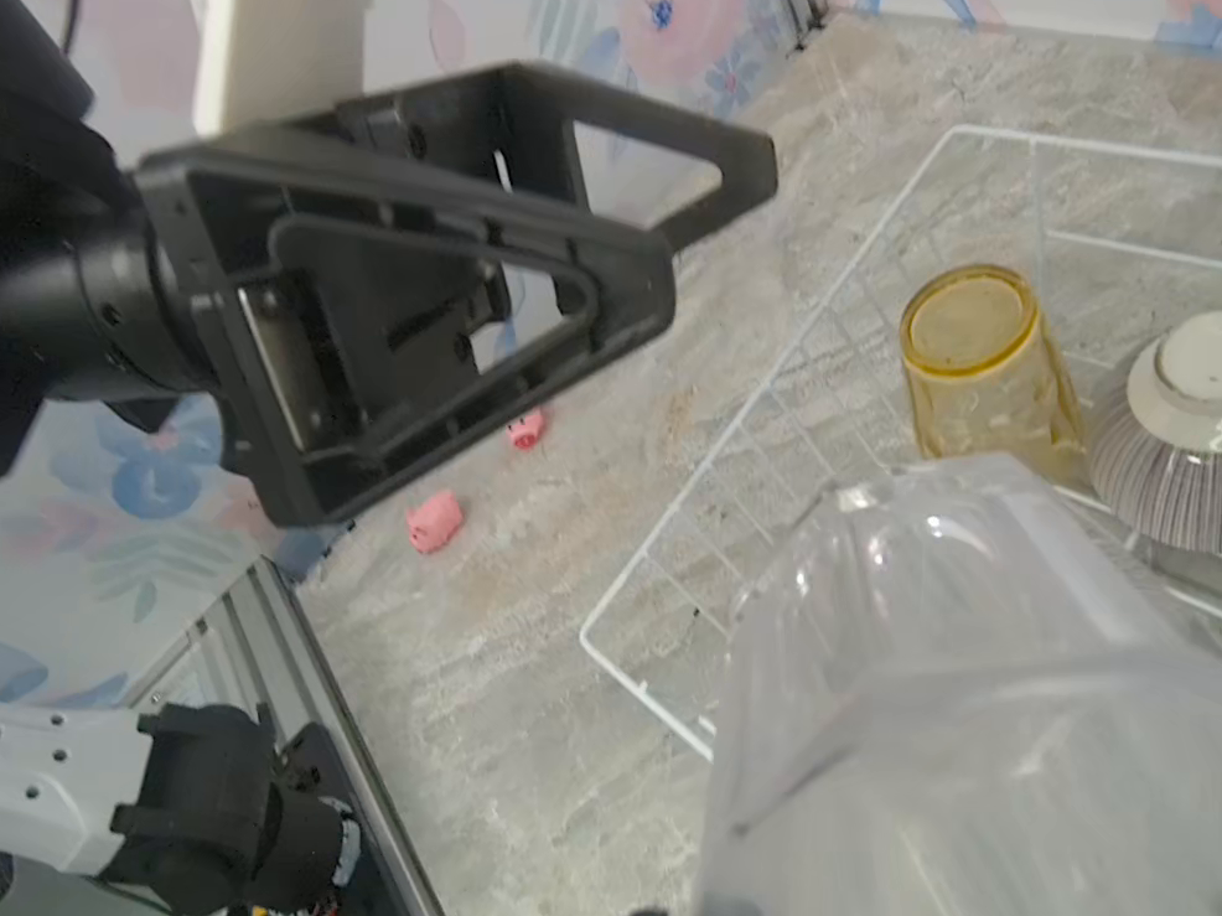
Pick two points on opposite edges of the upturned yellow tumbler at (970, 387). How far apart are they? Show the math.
Physical size ≈ 7.4 cm
Edges: (908, 398), (1067, 371)
Size in the image = sqrt((1067 - 908)^2 + (398 - 371)^2) = 161 px
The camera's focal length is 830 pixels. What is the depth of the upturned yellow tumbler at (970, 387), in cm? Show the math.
Distance from the camera = focal length * physical size / size in the image = 830 * 7.4 / 161 = 38.1 cm
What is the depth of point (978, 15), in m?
0.706
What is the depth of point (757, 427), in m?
0.564
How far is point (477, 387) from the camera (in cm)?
15.0
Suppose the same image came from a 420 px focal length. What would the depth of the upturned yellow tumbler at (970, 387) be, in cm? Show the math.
Distance from the camera = focal length * physical size / size in the image = 420 * 7.4 / 161 = 19.3 cm
